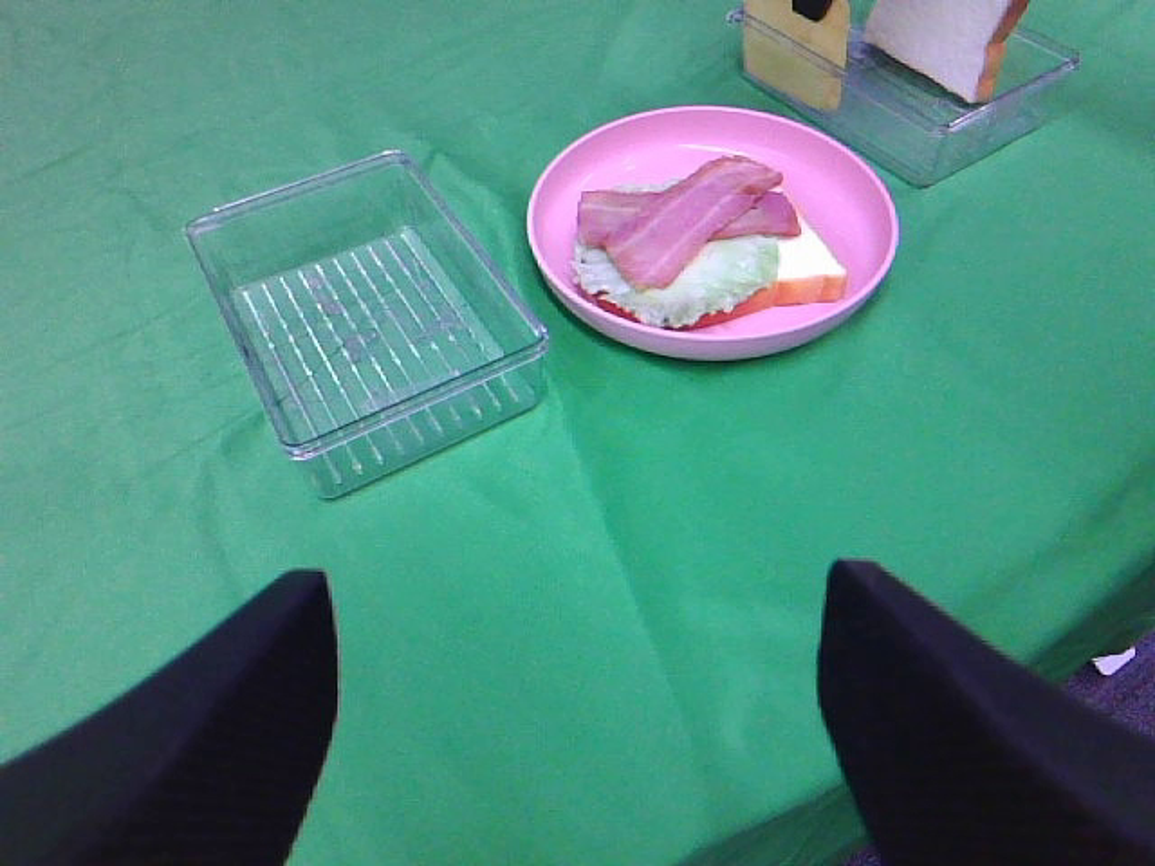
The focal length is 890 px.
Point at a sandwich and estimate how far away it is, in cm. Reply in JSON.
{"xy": [704, 251], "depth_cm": 49.7}
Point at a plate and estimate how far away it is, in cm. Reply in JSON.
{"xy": [659, 145], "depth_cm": 57.9}
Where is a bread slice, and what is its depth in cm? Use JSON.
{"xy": [951, 40], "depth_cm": 61.3}
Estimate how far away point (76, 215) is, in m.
0.582
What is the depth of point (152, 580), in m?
0.404
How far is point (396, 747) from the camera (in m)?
0.351
